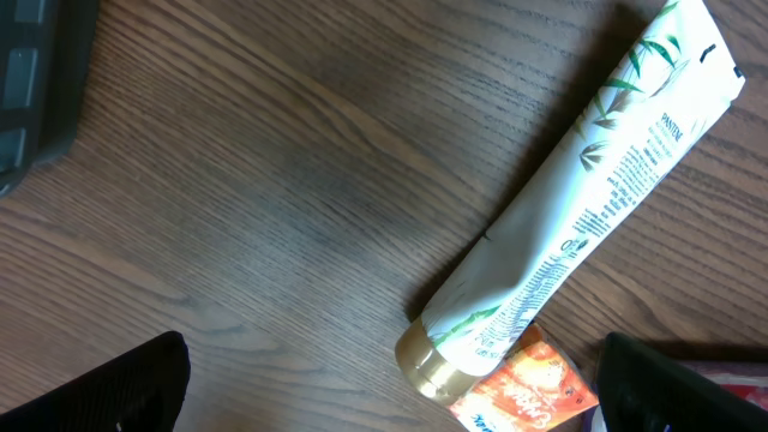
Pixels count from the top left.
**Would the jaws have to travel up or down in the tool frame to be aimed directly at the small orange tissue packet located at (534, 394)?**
It's down.

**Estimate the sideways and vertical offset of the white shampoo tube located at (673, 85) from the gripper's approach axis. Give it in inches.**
You'd move 4.5 inches to the right and 2.0 inches up.

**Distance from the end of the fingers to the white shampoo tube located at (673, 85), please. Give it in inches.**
Close to 6.1 inches.

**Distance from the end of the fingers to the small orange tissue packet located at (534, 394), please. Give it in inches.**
Close to 6.7 inches.

